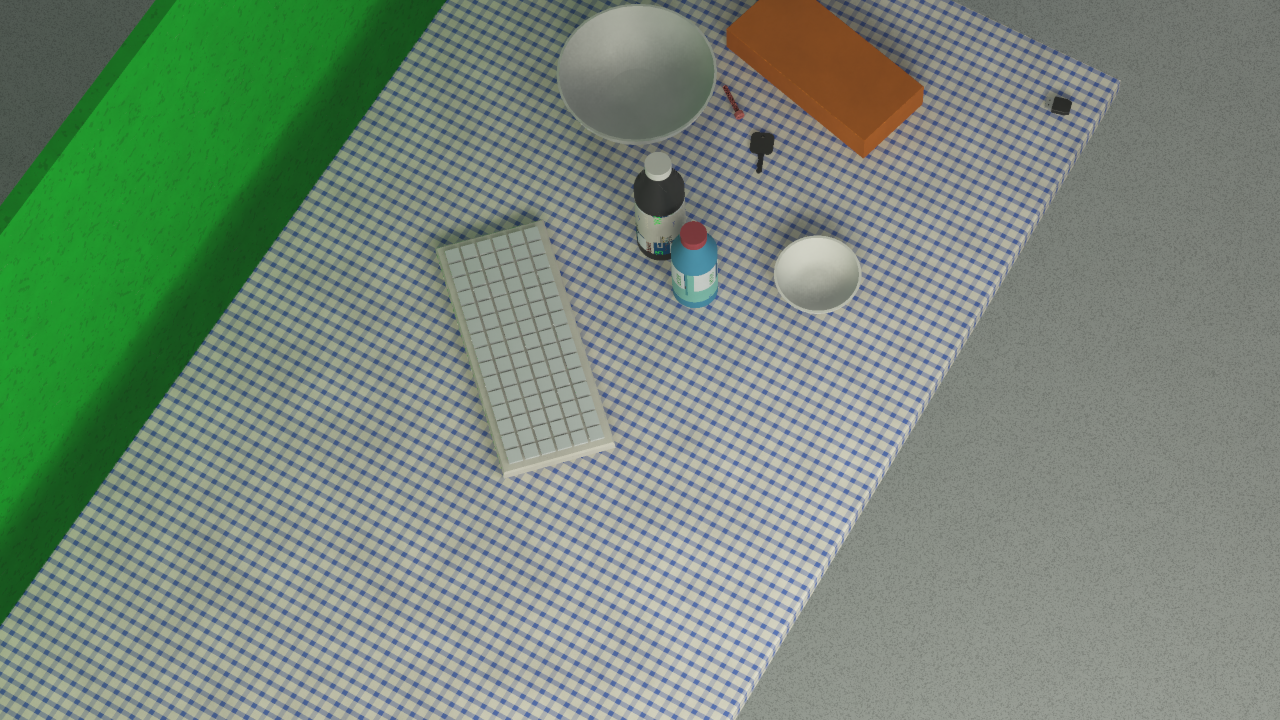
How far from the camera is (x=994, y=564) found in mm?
4615

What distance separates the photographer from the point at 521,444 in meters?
3.983

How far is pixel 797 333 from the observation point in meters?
4.052

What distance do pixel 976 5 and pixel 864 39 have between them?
0.854 metres

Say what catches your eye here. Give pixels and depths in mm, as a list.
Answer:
- bowl (817, 274): 4080 mm
- key (761, 147): 4158 mm

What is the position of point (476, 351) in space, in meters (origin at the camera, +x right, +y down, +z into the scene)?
(-0.186, -0.010, 4.035)

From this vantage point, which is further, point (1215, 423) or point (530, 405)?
point (1215, 423)

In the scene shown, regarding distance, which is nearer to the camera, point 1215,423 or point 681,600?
point 681,600

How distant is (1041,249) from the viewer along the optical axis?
4.818m

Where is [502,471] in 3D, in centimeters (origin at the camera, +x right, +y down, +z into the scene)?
(-15.4, 12.5, 397.3)

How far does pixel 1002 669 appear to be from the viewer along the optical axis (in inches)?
179.13

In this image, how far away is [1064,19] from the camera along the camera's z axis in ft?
16.336

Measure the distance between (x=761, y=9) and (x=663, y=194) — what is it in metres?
0.340

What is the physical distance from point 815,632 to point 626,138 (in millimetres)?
785

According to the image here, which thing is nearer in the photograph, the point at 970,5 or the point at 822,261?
the point at 822,261

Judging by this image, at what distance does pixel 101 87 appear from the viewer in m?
3.752

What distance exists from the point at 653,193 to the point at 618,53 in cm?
29.7

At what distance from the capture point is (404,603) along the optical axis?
154.26 inches
